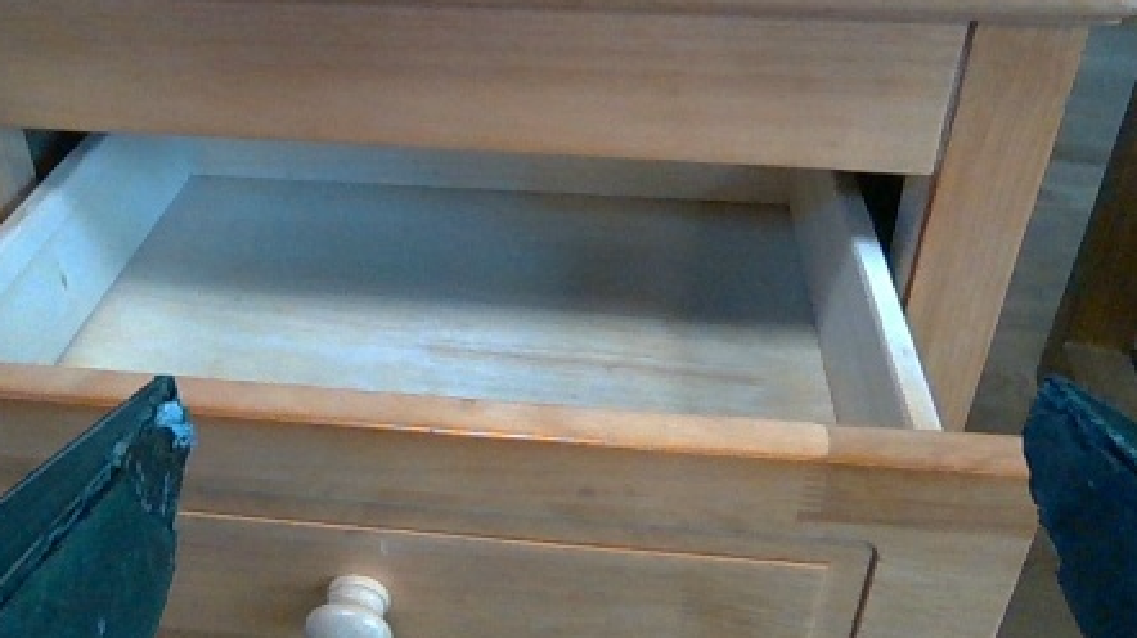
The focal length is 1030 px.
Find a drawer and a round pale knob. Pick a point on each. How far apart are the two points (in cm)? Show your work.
Drawer: at (544, 492), depth ≈ 27.2 cm
Round pale knob: at (351, 634), depth ≈ 28.6 cm
Difference in the image plane ≈ 7.0 cm
Depth difference = 28.6 - 27.2 = 1.4 cm
Straight-line distance = sqrt(difference in the image plane^2 + depth difference^2) = sqrt(7.0^2 + 1.4^2) = 7.1 cm
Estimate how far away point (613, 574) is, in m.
0.287
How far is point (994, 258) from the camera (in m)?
0.382
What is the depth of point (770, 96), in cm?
35.4
